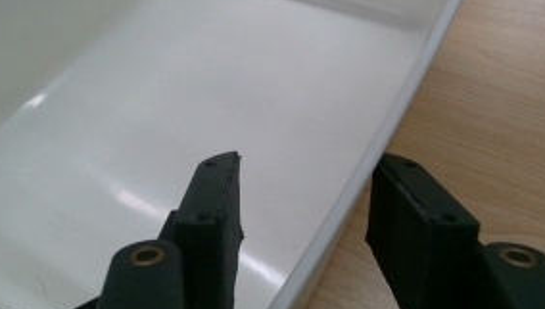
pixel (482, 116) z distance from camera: 0.20 m.
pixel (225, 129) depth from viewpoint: 0.21 m.
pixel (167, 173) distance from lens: 0.20 m.
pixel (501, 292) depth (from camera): 0.06 m.
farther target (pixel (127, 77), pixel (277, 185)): Pixel (127, 77).
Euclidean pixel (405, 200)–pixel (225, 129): 0.14 m.
